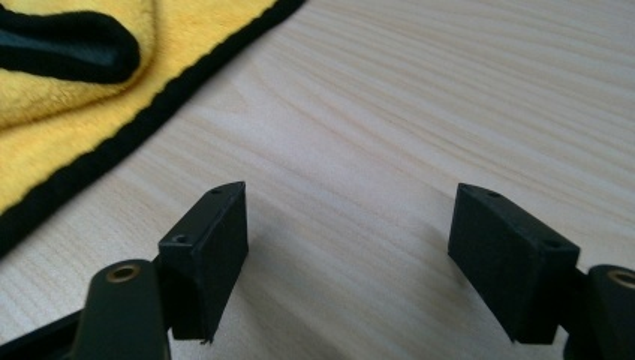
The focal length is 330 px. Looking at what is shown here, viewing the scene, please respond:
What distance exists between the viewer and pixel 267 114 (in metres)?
0.136

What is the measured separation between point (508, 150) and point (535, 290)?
0.261 feet

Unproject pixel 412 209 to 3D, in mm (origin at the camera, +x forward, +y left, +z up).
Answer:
(113, -33, -10)

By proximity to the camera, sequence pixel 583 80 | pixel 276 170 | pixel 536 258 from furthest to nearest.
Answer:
1. pixel 583 80
2. pixel 276 170
3. pixel 536 258

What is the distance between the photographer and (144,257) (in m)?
0.103

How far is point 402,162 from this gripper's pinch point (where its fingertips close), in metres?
0.029

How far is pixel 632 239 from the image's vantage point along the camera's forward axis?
107 millimetres

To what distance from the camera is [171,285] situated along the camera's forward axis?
60 mm

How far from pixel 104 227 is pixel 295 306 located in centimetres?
7.1

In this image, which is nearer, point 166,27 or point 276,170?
point 276,170

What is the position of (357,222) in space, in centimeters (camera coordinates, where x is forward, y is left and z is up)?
(11.1, -1.4, -1.5)

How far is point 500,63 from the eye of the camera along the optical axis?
151 millimetres

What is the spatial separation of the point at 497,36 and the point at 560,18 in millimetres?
39

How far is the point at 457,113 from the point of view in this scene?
0.136 meters

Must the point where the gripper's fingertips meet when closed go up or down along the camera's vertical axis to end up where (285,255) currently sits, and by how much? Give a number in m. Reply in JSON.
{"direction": "down", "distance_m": 0.018}

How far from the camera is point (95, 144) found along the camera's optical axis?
0.126 m

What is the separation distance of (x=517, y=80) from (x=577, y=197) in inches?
2.33

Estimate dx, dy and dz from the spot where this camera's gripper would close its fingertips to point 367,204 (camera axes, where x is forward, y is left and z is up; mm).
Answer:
(2, -9, -2)

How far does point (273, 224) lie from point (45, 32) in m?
0.124

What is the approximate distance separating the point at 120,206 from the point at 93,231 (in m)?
0.011

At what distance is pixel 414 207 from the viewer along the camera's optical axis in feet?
0.373

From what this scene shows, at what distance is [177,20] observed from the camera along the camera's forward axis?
0.164m

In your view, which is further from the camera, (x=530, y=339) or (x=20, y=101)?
(x=20, y=101)

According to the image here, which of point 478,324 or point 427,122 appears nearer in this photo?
point 478,324

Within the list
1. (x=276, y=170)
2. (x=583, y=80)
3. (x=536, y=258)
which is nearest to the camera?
(x=536, y=258)

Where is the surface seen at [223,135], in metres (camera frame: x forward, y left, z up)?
(0.130, 0.037, 0.018)

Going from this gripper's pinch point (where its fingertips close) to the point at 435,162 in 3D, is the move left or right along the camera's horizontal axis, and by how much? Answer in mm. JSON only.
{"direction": "right", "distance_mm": 36}
